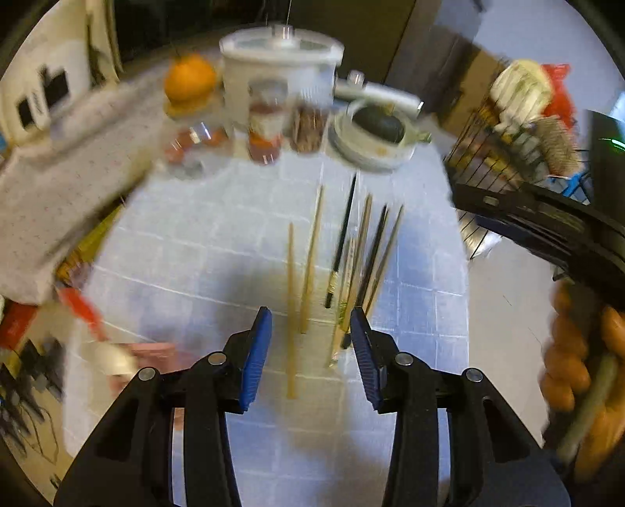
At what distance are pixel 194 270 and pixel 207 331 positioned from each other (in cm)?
8.4

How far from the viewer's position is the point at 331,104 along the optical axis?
0.345 m

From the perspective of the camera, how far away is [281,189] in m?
0.378

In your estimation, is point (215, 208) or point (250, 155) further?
point (250, 155)

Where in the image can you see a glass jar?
[194, 148]

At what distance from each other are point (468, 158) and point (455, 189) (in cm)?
53.3

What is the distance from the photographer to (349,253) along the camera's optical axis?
346mm

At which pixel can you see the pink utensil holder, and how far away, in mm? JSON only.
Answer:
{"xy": [152, 351], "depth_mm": 157}

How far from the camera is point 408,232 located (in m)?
0.386

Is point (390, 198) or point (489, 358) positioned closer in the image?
point (390, 198)

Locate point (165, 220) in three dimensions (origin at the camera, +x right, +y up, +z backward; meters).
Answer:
(-0.227, 0.054, -0.318)

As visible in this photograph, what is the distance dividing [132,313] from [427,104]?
4.502 ft

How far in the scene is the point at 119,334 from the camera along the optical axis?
0.234 meters

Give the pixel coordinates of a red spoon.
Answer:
(82, 312)

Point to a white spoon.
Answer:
[117, 360]

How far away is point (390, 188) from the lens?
0.424 meters

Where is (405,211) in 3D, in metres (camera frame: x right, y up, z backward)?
(0.167, 0.078, -0.406)

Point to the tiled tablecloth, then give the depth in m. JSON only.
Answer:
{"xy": [195, 253], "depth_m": 0.306}

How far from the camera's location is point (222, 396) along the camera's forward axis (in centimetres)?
6.4

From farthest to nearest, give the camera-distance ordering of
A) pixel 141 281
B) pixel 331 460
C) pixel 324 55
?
pixel 324 55, pixel 141 281, pixel 331 460

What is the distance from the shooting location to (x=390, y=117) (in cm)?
36.3

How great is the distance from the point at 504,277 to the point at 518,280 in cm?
12.0
